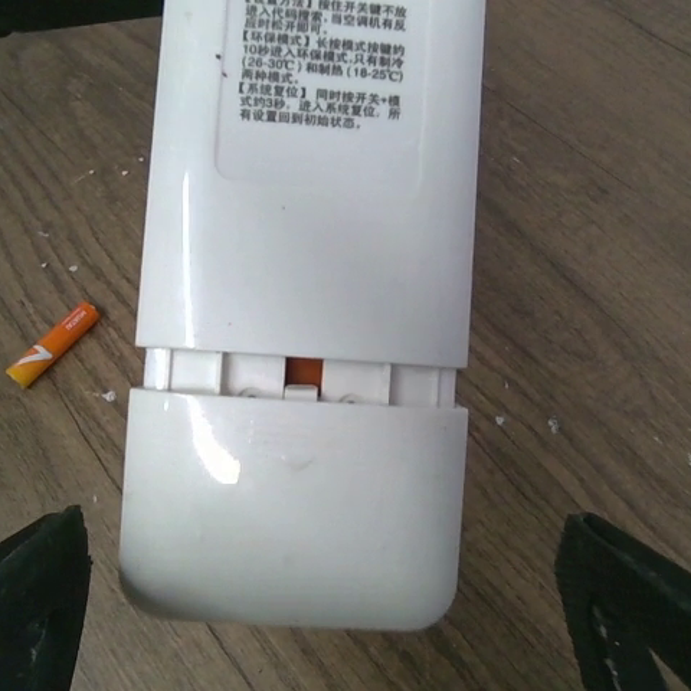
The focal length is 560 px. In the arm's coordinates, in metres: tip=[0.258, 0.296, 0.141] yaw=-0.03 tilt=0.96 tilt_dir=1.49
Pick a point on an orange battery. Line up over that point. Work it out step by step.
Orange battery: pixel (75, 324)
Where the gripper would land: (343, 548)
Offset right in the image ~ -0.105 m
Offset up in the image ~ 0.107 m
Image right, in the arm's axes = (cos(yaw), sin(yaw)) = (cos(-0.03), sin(-0.03)) = (1.000, -0.030)
Image up, in the arm's axes = (-sin(yaw), cos(yaw)) = (0.030, 1.000)
Move = offset right * image right + offset up * image up = -0.105 * (1.000, -0.030) + 0.107 * (0.030, 1.000) = (-0.102, 0.110) m
Goal = tip + move = (0.258, 0.296) + (-0.102, 0.110) = (0.156, 0.406) m
Length of the move = sqrt((-0.102)**2 + 0.110**2) = 0.150 m
Lined up before the move (within 0.02 m)? 0.150 >= 0.02, so no
